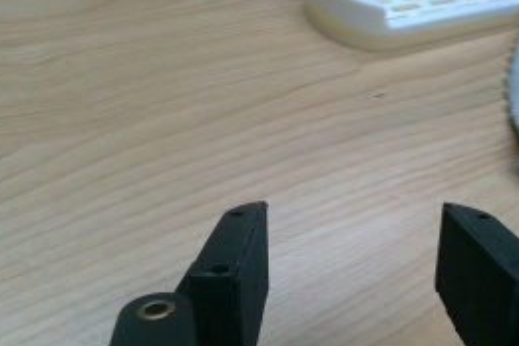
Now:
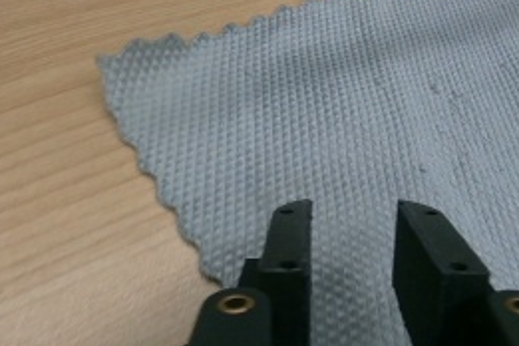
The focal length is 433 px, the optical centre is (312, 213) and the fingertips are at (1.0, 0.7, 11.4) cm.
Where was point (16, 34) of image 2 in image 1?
[126, 87]
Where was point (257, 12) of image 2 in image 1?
[318, 74]
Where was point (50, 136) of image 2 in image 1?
[160, 172]
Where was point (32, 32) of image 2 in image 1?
[138, 86]
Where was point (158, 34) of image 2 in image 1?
[238, 90]
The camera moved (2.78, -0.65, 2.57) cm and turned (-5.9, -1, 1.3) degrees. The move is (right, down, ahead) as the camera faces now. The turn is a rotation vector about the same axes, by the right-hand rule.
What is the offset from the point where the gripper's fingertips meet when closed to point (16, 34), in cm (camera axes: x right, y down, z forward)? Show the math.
Match in image 1: (126, 87)
Lens distortion: small
Corrected for the turn = (126, 87) rotated by (5.9, 1, -1.3) degrees = (125, 42)
Disparity in x = 125 − 16 = 109 px
Pixels from centre = 125 − 312 = -187 px
Depth = (focal length × move right − pixels from centre × move ahead) / disparity = (433 × 2.78 − (-187) × 2.57) / 109 = (1203.74 − (-480.59)) / 109 = 1684.33 / 109 = 15.5 cm
Right of the camera = (x − centre x) × depth / focal length = (16 − 312) × 15.5 / 433 = -10.6 cm
Down from the camera = (y − centre y) × depth / focal length = (34 − 213) × 15.5 / 433 = -6.4 cm
From the fingertips = (right, down, depth) − fingertips = (-10.6, -6.4, 15.5) − (1.0, 0.7, 11.4) = (-11.6, -7.1, 4.1) cm
Would the fingertips close on that exact spot? no
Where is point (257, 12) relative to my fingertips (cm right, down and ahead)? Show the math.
Match in image 1: (318, 74)
Lens distortion: small
Corrected for the turn = (318, 74) rotated by (5.9, 1, -1.3) degrees = (322, 23)
Disparity in x = 322 − 257 = 65 px
Pixels from centre = 322 − 312 = 10 px
Depth = (focal length × move right − pixels from centre × move ahead) / disparity = (433 × 2.78 − 10 × 2.57) / 65 = (1203.74 − 25.7) / 65 = 1178.04 / 65 = 18.1 cm
Right of the camera = (x − centre x) × depth / focal length = (257 − 312) × 18.1 / 433 = -2.3 cm
Down from the camera = (y − centre y) × depth / focal length = (12 − 213) × 18.1 / 433 = -8.4 cm
From the fingertips = (right, down, depth) − fingertips = (-2.3, -8.4, 18.1) − (1.0, 0.7, 11.4) = (-3.3, -9.1, 6.7) cm
Would the fingertips close on that exact spot? no
